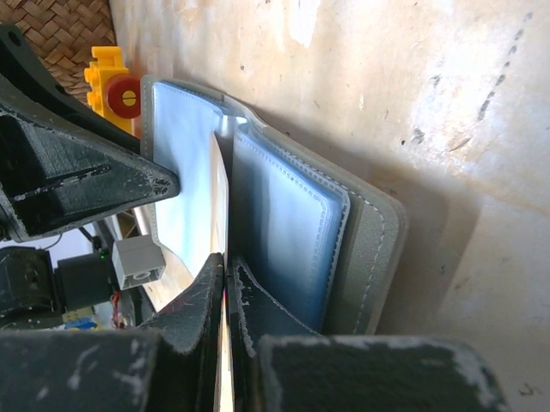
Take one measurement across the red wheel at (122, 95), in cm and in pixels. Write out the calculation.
True size ≈ 2.7 cm
Edge pixels: (122, 74), (123, 117)
Size in the image = √((123 − 122)² + (117 − 74)²) = 43 px
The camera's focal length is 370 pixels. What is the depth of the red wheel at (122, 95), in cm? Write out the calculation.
Distance from the camera = focal length × true size / size in the image = 370 × 2.7 / 43 = 23.2 cm
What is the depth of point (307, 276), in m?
0.102
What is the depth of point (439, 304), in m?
0.086
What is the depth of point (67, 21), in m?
0.274
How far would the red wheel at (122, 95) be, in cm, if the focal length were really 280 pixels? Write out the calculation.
Distance from the camera = focal length × true size / size in the image = 280 × 2.7 / 43 = 17.6 cm
